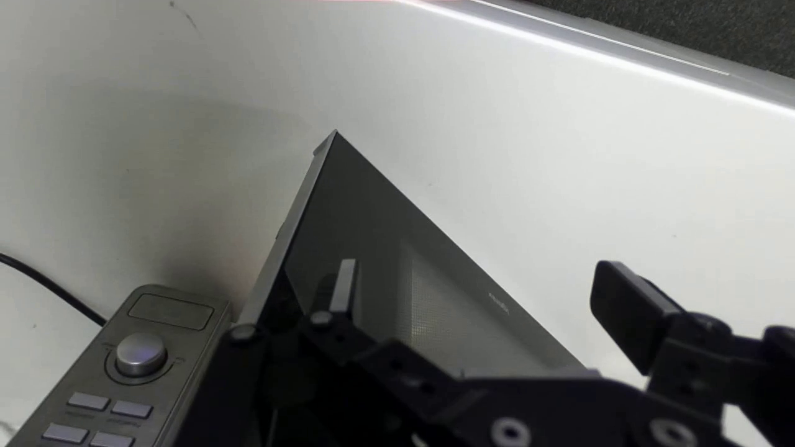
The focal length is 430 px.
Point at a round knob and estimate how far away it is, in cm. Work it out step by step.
Location: (141, 348)
Endpoints: (141, 333), (141, 376)
Size in the image = 376 − 333 = 43 px
True size ≈ 3.1 cm
Depth = focal length × true size ÷ size in the image = 430 × 3.1 ÷ 43 = 31.0 cm
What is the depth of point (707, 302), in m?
0.375
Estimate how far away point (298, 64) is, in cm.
27.9
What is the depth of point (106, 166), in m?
0.324
